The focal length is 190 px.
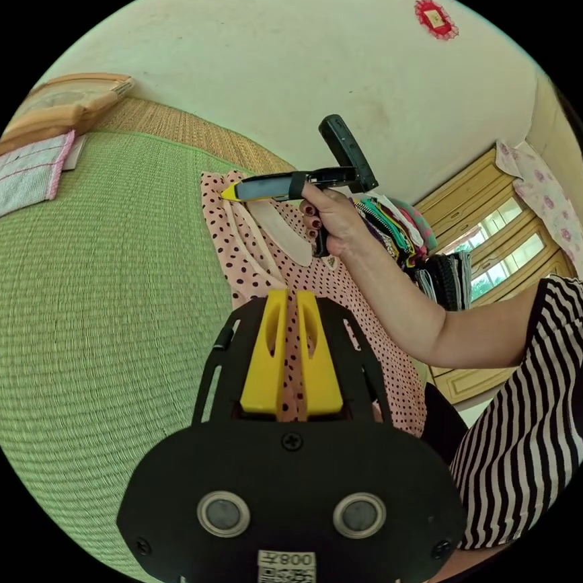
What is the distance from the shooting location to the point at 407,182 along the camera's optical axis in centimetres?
161.6

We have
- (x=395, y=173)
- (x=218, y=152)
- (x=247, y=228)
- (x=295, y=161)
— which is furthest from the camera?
(x=395, y=173)

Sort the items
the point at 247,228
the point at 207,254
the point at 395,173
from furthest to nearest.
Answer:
the point at 395,173 > the point at 247,228 > the point at 207,254

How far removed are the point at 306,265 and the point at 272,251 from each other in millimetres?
109

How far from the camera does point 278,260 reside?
437mm

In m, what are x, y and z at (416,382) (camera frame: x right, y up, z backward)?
(0.512, -0.368, -0.619)

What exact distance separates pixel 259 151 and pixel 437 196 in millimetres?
2365

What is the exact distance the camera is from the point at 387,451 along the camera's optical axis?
0.132 feet

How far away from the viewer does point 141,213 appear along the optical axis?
0.801ft

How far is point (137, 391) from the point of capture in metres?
0.14

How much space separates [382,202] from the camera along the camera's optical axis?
1.17m

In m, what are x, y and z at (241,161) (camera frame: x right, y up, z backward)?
(-0.186, 0.481, -0.596)

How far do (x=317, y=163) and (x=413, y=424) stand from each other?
4.785 ft

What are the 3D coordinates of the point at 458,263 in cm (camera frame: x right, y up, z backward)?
(168.3, 29.5, -145.5)

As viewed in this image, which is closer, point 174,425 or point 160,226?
point 174,425

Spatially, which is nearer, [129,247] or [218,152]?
[129,247]

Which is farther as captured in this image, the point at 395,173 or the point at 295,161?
the point at 395,173

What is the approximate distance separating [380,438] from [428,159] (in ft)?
7.53

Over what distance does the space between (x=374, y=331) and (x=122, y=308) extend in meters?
0.66

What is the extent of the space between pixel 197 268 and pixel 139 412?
8.55 inches

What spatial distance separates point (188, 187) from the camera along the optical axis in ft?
1.14

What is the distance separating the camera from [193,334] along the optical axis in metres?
0.23

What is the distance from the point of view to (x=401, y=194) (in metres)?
1.81
